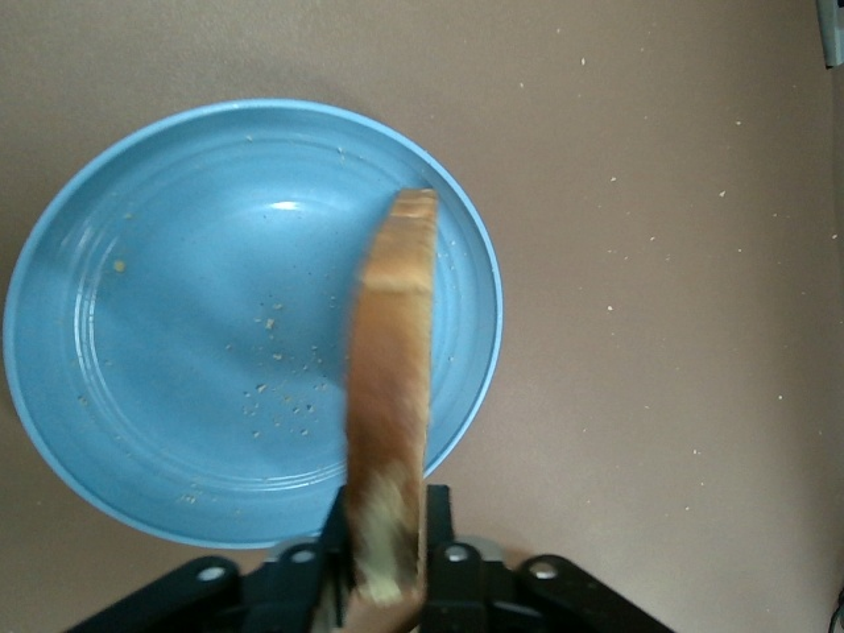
How far do the fingertips need to slide left or right to match up with the crumb-dotted blue plate at (x=158, y=303) in metres? Digits only. Use signs: + is right. -0.098
Going 0.1 metres along the direction the fingers point: short of the crumb-dotted blue plate at (x=158, y=303) still? (yes/no) No
camera to the slice at (x=392, y=396) distance pls
Give it in metres. Digits only. 0.115
In the wrist cam view, is the slice at (x=392, y=396) up or down from where the gripper points, and by how much in metres? Digits only. Count up as positive. +0.050
